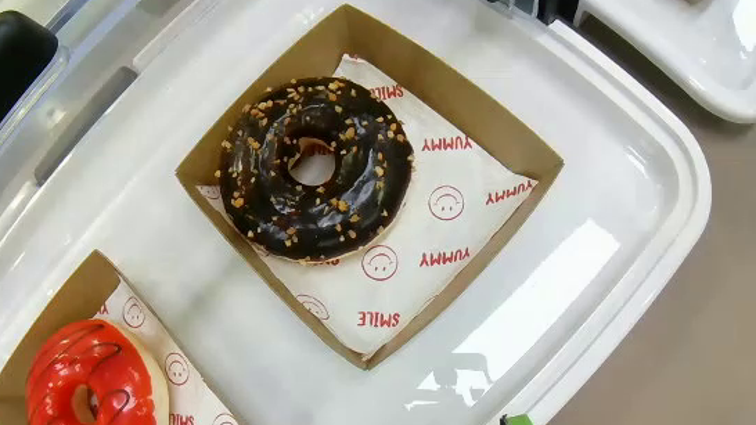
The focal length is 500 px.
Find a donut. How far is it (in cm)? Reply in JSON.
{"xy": [299, 222], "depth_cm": 22.4}
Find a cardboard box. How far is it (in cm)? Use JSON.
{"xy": [351, 32], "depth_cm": 25.0}
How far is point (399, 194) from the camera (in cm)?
22.5
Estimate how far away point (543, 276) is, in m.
0.223
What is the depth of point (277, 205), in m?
0.227
